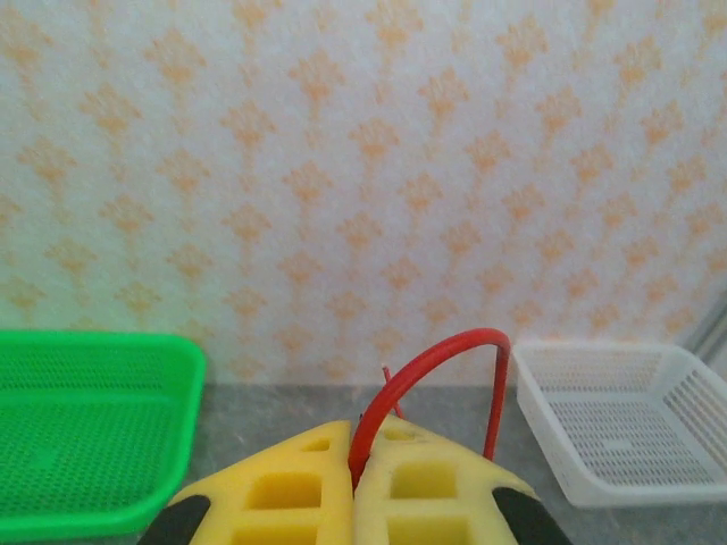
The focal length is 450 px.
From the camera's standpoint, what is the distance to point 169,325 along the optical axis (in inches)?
24.88

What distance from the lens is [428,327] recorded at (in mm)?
694

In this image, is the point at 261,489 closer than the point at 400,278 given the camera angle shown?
Yes

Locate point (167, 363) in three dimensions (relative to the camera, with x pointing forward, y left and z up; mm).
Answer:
(635, 272, -129)

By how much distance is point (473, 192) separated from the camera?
57.2cm

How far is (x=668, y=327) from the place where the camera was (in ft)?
2.50

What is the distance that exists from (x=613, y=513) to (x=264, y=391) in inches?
20.88

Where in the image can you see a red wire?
(468, 334)

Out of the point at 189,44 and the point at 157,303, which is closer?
the point at 189,44

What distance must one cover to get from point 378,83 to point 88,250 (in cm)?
40.6

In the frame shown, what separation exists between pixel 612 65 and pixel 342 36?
30.8cm

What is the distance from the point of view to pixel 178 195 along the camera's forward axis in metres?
0.53

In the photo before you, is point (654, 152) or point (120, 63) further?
point (654, 152)

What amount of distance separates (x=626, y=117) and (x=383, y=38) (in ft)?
1.03

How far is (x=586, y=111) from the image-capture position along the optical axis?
529mm

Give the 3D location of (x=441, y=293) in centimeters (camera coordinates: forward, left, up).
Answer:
(65.9, -12.3, -2.9)

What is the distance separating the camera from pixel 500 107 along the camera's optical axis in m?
0.51

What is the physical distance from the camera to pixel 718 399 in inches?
27.88
